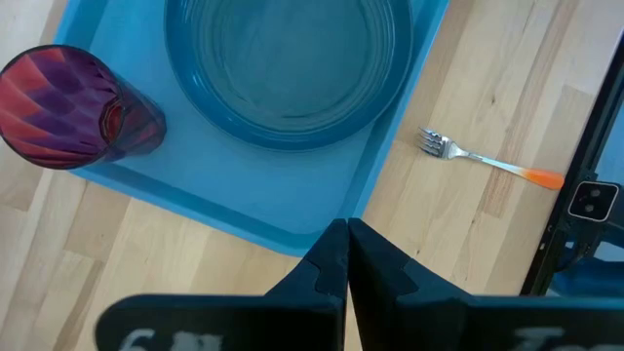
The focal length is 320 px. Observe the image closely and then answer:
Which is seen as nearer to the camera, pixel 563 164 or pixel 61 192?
pixel 61 192

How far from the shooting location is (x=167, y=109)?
0.340 meters

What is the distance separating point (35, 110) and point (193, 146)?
0.437 ft

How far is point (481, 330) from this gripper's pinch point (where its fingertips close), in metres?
0.074

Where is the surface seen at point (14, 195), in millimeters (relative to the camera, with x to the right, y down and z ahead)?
(-321, 18, 334)

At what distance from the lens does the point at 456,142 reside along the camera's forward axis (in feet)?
1.211

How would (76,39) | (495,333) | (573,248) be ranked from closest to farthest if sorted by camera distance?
(495,333), (76,39), (573,248)

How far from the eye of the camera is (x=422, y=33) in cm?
34.8

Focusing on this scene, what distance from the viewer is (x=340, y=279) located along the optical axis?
2.56 inches

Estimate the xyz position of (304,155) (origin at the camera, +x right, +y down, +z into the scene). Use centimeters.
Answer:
(-1.1, -2.6, 35.5)

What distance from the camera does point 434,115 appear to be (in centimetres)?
36.6

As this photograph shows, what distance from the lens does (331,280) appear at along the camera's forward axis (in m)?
0.064

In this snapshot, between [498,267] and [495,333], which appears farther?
[498,267]

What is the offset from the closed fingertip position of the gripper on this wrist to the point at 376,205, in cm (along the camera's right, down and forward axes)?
(6.1, 1.2, 25.6)

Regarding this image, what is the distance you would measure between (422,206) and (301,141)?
0.529 feet

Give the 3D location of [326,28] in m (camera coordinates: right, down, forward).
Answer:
(0.012, -0.164, 0.345)

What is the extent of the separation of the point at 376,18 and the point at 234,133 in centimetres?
19.7

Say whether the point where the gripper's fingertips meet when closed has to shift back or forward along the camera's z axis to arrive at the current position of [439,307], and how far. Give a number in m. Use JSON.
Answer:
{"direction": "back", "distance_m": 0.068}

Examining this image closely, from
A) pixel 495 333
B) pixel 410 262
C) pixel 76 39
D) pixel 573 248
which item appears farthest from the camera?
pixel 573 248

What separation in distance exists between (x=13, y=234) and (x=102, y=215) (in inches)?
3.72

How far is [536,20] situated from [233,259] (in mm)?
452

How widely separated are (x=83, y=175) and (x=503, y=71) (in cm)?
48.0

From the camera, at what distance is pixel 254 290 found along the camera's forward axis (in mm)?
359

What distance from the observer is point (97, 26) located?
12.96 inches

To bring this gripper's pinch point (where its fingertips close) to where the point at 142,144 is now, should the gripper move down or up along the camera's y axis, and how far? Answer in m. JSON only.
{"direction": "up", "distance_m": 0.051}

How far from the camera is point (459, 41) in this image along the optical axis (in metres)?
0.365

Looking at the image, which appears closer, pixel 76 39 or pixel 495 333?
pixel 495 333
